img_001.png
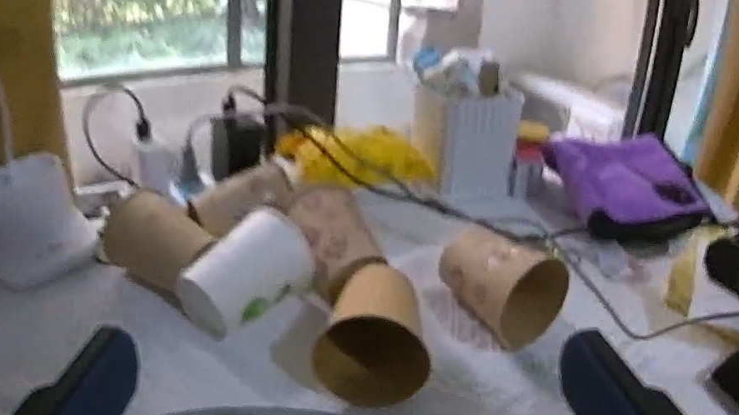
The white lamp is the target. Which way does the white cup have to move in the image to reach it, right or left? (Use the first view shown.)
Left
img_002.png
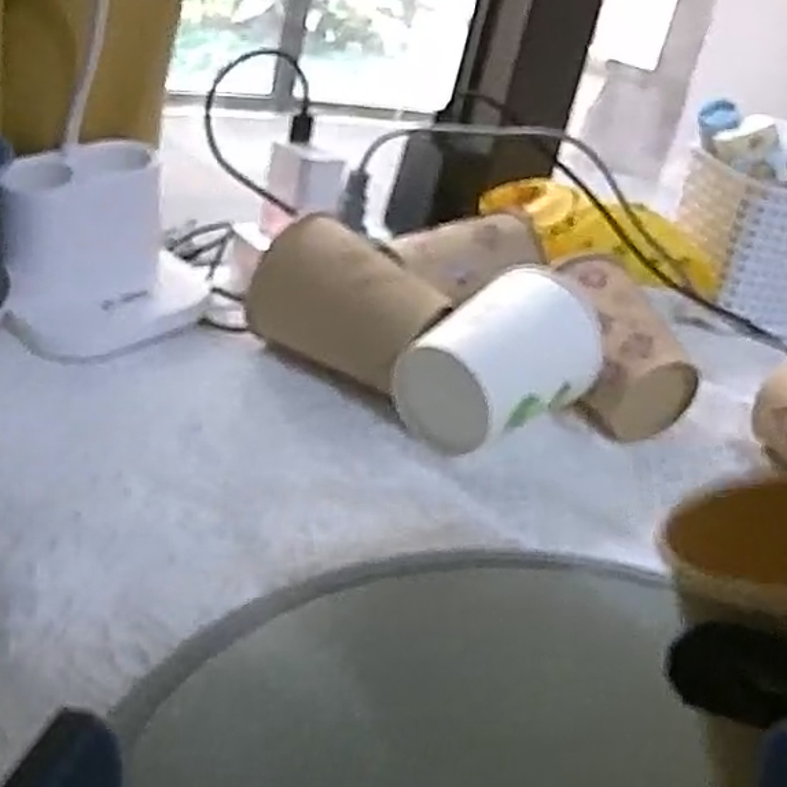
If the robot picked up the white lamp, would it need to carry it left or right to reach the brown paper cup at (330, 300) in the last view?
Right
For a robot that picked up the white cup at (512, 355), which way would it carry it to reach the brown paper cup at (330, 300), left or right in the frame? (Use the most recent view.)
Left
